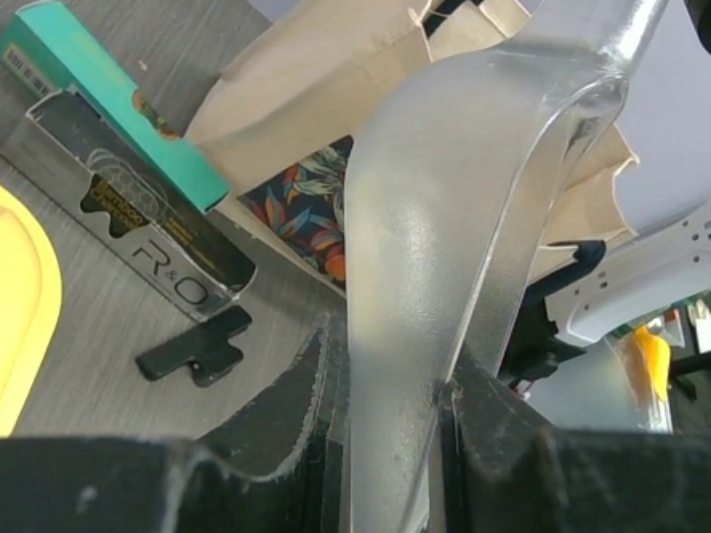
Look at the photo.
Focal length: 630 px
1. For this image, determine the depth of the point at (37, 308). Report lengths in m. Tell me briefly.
I'd estimate 0.330 m.
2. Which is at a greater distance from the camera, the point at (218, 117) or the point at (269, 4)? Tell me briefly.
It's the point at (269, 4).
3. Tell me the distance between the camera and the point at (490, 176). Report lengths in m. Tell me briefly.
Estimated at 0.122 m.
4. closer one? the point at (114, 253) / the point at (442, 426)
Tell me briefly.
The point at (442, 426) is closer to the camera.
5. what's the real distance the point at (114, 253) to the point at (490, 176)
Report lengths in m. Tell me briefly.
Straight line: 0.407 m.
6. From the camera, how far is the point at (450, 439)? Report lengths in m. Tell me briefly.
Somewhere near 0.077 m.
